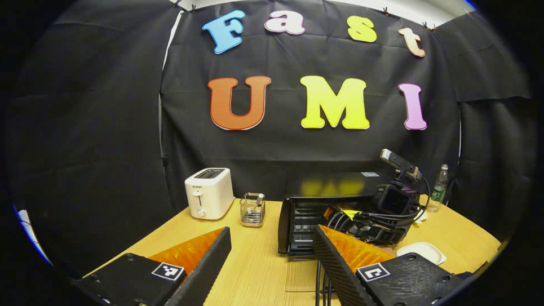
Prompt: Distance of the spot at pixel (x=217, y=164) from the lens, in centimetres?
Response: 81.4cm

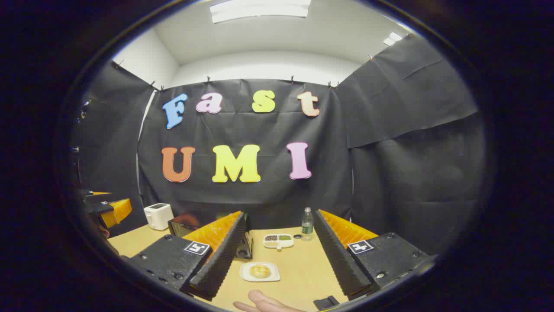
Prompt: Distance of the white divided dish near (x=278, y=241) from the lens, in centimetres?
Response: 62.2cm

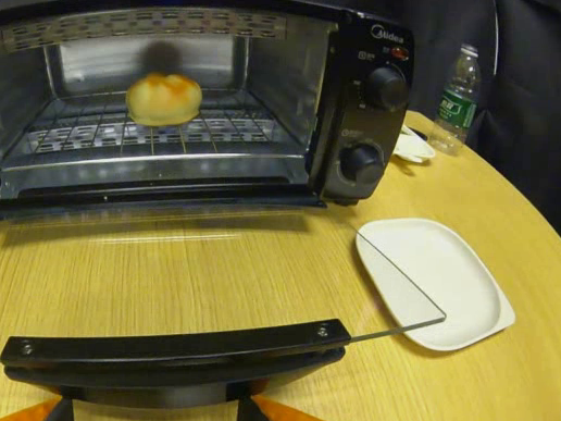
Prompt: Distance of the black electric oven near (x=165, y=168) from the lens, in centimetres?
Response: 25.4cm

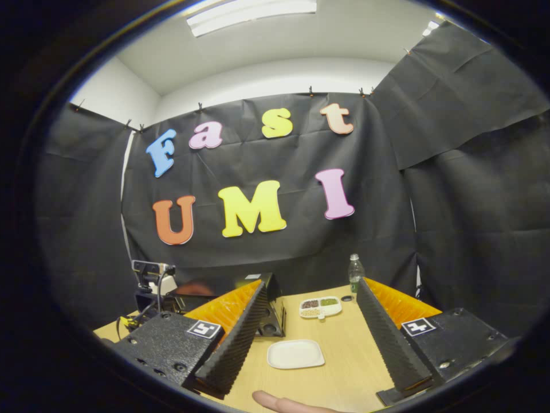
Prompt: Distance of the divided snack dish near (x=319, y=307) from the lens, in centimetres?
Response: 58.7cm

